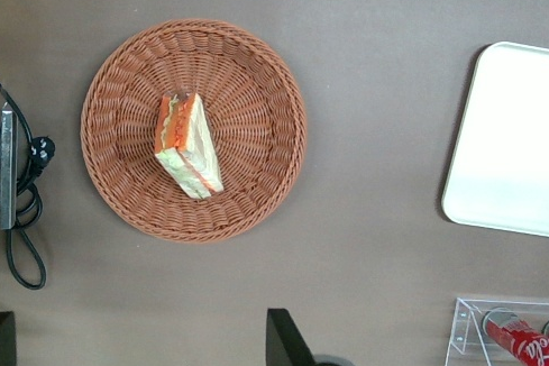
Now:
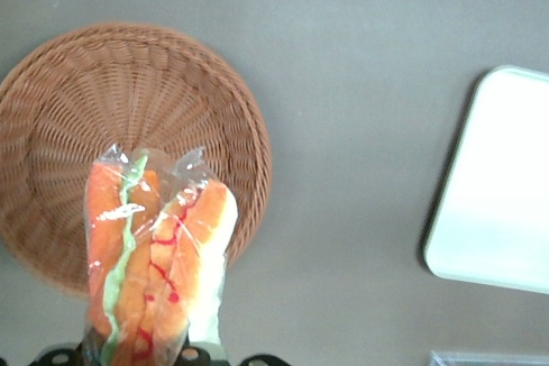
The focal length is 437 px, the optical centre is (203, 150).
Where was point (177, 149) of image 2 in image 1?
[231, 116]
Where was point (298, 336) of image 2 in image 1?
[336, 277]
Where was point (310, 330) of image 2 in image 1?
[346, 272]
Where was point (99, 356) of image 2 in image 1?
on the gripper
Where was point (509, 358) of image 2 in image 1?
[528, 299]
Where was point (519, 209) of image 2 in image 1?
[524, 163]
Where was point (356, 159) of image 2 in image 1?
[378, 124]
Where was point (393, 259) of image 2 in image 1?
[415, 209]
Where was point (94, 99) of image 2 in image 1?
[166, 80]
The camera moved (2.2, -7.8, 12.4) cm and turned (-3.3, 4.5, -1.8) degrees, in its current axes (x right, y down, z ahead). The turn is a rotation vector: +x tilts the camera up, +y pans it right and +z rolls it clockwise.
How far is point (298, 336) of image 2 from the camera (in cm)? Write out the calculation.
Same point in image 1: (336, 277)
Lens distortion: small
Corrected for the turn = (336, 277) rotated by (3.3, -4.5, 1.8) degrees = (294, 251)
Parallax in y = 251 − 336 = -85 px
Pixels from centre = 251 − 150 = 101 px
Depth = (focal length × move down − pixels from centre × move ahead) ÷ parallax = (437 × (-7.8) − 101 × 12.4) ÷ (-85) = (-3408.6 − 1252.4) ÷ (-85) = -4661 ÷ (-85) = 54.8 cm
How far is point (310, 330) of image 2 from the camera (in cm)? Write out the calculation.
Same point in image 1: (346, 272)
Lens distortion: small
Corrected for the turn = (346, 272) rotated by (3.3, -4.5, 1.8) degrees = (304, 247)
Parallax in y = 247 − 330 = -83 px
Pixels from centre = 247 − 150 = 97 px
Depth = (focal length × move down − pixels from centre × move ahead) ÷ parallax = (437 × (-7.8) − 97 × 12.4) ÷ (-83) = (-3408.6 − 1202.8) ÷ (-83) = -4611.4 ÷ (-83) = 55.6 cm
